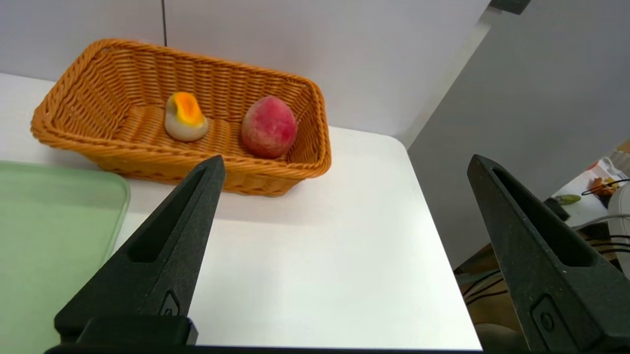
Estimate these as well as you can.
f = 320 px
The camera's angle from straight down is 45 deg.
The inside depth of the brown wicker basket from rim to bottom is 7.8 centimeters.
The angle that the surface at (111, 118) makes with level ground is 62 deg.
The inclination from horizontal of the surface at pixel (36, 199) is 1 deg.
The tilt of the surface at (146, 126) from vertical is 89 deg.
